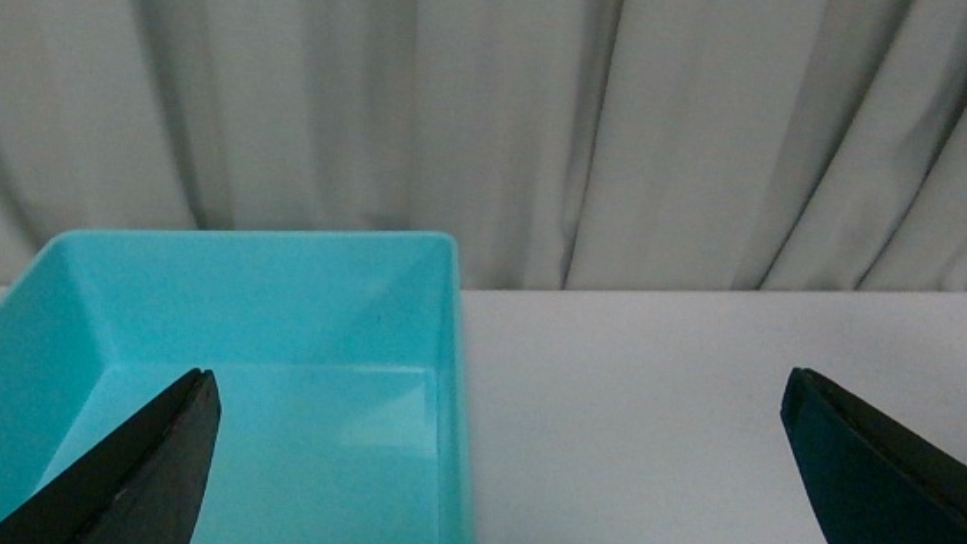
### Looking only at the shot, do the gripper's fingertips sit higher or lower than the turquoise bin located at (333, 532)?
higher

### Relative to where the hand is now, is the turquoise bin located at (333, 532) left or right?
left

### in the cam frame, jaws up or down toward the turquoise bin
down

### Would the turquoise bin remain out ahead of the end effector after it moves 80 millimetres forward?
yes

